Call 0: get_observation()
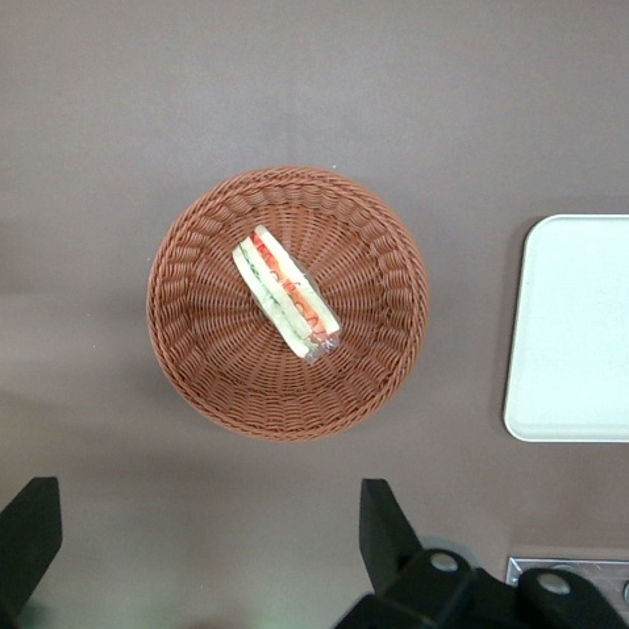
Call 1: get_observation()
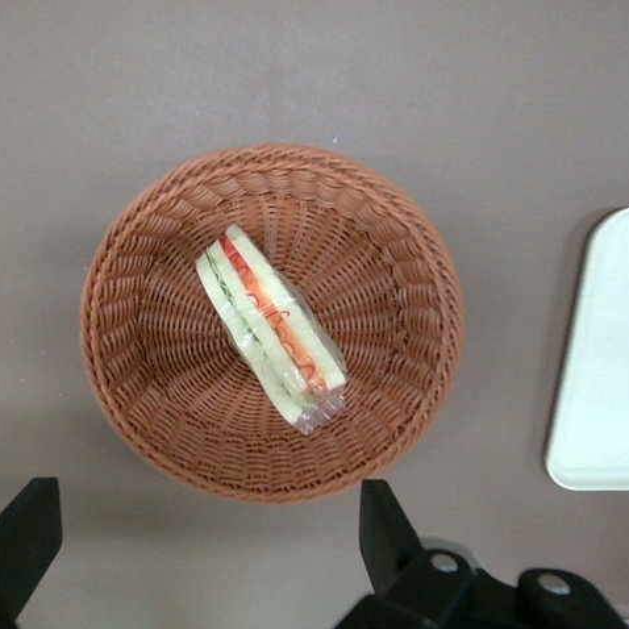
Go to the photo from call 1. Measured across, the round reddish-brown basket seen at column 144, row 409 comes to 11.4in.
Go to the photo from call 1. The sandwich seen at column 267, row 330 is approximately 2.2in in width.
